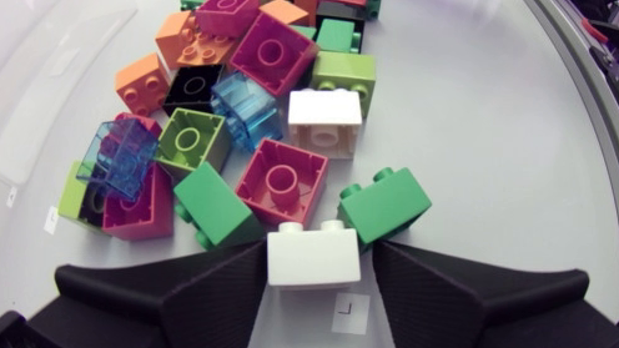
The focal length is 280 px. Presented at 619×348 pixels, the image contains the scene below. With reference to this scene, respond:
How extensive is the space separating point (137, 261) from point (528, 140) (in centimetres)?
25.0

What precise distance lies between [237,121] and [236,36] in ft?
0.23

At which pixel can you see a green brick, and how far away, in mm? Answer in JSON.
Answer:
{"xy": [383, 205], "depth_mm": 103}

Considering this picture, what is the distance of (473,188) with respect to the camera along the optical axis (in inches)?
5.39

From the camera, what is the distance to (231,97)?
127mm

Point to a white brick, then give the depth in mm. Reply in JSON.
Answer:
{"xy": [312, 253], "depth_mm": 95}

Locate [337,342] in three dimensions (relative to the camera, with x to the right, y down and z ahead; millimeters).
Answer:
(12, 73, 107)

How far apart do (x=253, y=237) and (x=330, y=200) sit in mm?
42

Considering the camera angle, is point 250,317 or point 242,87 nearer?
point 250,317

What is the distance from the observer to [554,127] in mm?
156

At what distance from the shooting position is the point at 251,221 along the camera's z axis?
0.351ft

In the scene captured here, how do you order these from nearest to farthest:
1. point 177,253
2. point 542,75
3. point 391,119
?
point 177,253
point 391,119
point 542,75

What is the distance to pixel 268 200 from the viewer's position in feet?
0.42

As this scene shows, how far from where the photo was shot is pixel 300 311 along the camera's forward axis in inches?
4.49

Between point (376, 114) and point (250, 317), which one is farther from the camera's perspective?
point (376, 114)

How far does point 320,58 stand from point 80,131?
0.19m

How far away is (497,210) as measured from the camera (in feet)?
0.43

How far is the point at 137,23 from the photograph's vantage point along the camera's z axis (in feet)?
0.74

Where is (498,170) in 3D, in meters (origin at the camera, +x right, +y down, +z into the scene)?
(0.112, -0.002, 0.141)
